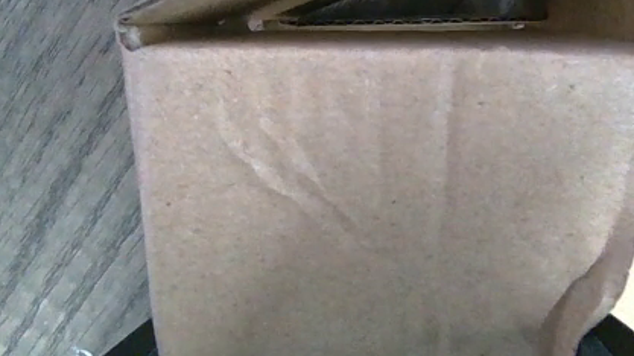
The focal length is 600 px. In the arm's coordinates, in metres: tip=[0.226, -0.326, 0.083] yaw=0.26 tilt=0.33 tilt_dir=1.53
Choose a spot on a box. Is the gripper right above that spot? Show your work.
Box: pixel (386, 219)
Spot straight below the gripper: (380, 319)
Error right in the image ≈ -0.002 m
Error up in the image ≈ 0.025 m
Image right, in the arm's axes = (cos(yaw), sin(yaw)) = (cos(0.26), sin(0.26)) = (0.966, 0.257)
Image up, in the arm's axes = (-sin(yaw), cos(yaw)) = (-0.257, 0.966)
Move = error right × image right + error up × image up = -0.002 × (0.966, 0.257) + 0.025 × (-0.257, 0.966) = (-0.008, 0.024) m
Target = tip + move = (0.226, -0.326) + (-0.008, 0.024) = (0.218, -0.302) m
Distance to move = √((-0.008)² + 0.024²) = 0.025 m
Lined up (within 0.02 m)? 0.025 ≥ 0.02, so no
